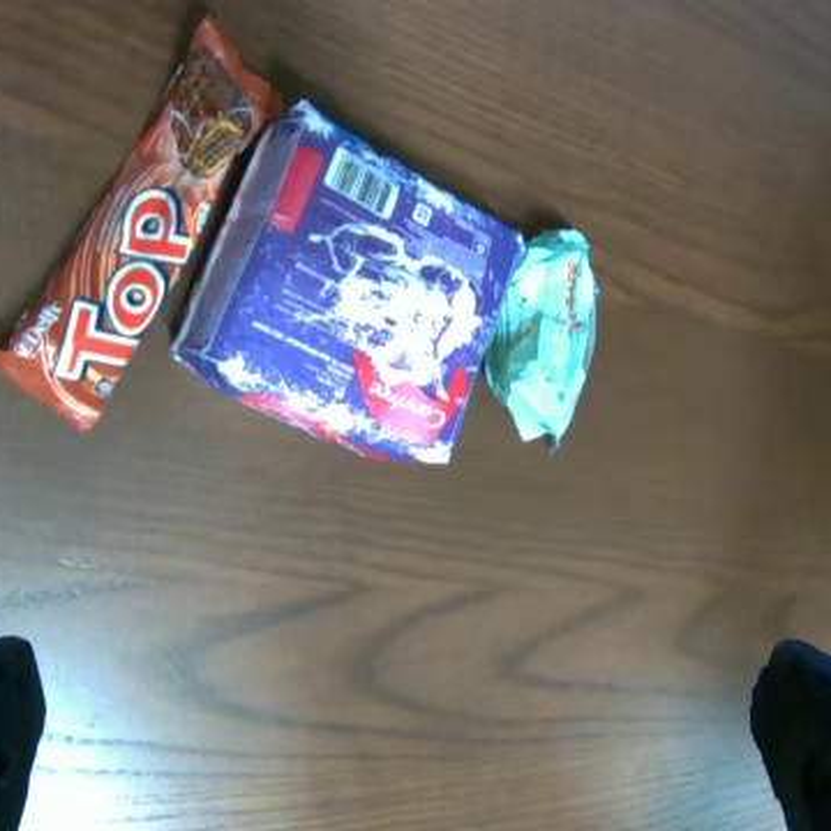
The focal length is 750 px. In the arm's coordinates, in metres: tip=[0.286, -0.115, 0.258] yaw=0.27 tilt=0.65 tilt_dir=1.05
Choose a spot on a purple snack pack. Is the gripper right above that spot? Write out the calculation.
Purple snack pack: pixel (347, 301)
Spot straight below the gripper: (104, 482)
Gap right in the image ≈ 0.088 m
Gap up in the image ≈ 0.078 m
Image right, in the arm's axes = (cos(yaw), sin(yaw)) = (cos(0.27), sin(0.27)) = (0.964, 0.267)
Image up, in the arm's axes = (-sin(yaw), cos(yaw)) = (-0.267, 0.964)
Move = gap right × image right + gap up × image up = 0.088 × (0.964, 0.267) + 0.078 × (-0.267, 0.964) = (0.064, 0.099) m
New position = tip + move = (0.286, -0.115) + (0.064, 0.099) = (0.350, -0.016) m
Distance to move = √(0.064² + 0.099²) = 0.118 m
Lined up (within 0.02 m)? 0.118 ≥ 0.02, so no
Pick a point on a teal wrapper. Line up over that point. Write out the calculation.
Teal wrapper: pixel (541, 349)
Spot straight below the gripper: (104, 482)
Gap right in the image ≈ 0.202 m
Gap up in the image ≈ 0.064 m
Image right, in the arm's axes = (cos(yaw), sin(yaw)) = (cos(0.27), sin(0.27)) = (0.964, 0.267)
Image up, in the arm's axes = (-sin(yaw), cos(yaw)) = (-0.267, 0.964)
Move = gap right × image right + gap up × image up = 0.202 × (0.964, 0.267) + 0.064 × (-0.267, 0.964) = (0.178, 0.116) m
New position = tip + move = (0.286, -0.115) + (0.178, 0.116) = (0.464, 0.001) m
Distance to move = √(0.178² + 0.116²) = 0.212 m
Already lined up (within 0.02 m)? 0.212 ≥ 0.02, so no
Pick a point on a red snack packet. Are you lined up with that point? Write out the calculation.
Red snack packet: pixel (63, 356)
Spot straight below the gripper: (104, 482)
Gap right in the image ≈ -0.019 m
Gap up in the image ≈ 0.053 m
Image right, in the arm's axes = (cos(yaw), sin(yaw)) = (cos(0.27), sin(0.27)) = (0.964, 0.267)
Image up, in the arm's axes = (-sin(yaw), cos(yaw)) = (-0.267, 0.964)
Move = gap right × image right + gap up × image up = -0.019 × (0.964, 0.267) + 0.053 × (-0.267, 0.964) = (-0.032, 0.046) m
New position = tip + move = (0.286, -0.115) + (-0.032, 0.046) = (0.254, -0.069) m
Distance to move = √((-0.032)² + 0.046²) = 0.056 m
Lined up (within 0.02 m)? 0.056 ≥ 0.02, so no
